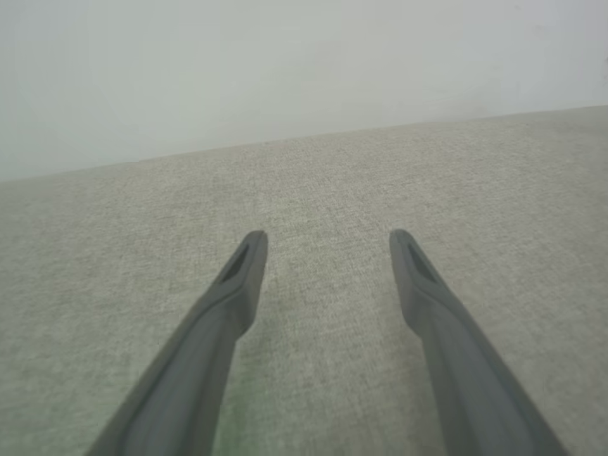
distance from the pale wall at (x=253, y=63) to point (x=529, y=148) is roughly 0.339 m
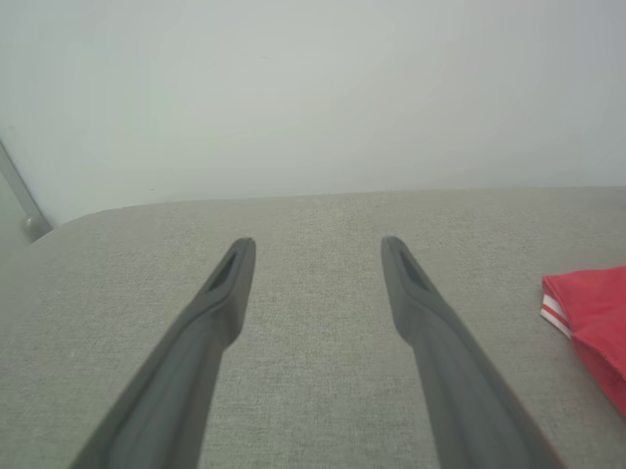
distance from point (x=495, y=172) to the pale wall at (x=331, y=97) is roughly 0.340 m
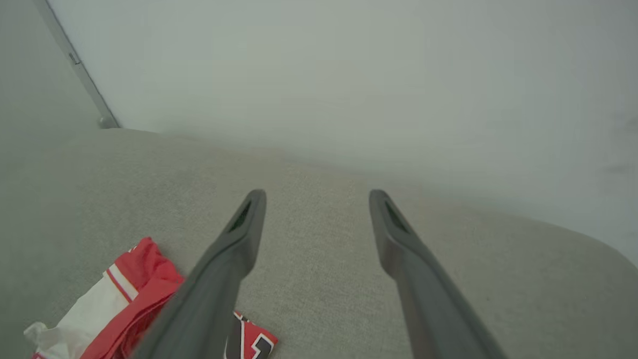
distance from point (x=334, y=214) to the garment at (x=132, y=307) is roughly 0.259 m
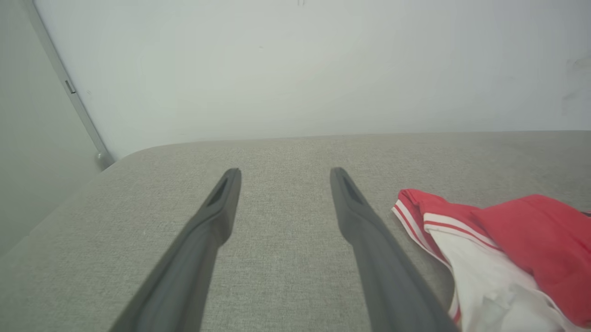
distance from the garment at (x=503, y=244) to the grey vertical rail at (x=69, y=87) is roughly 0.987 m
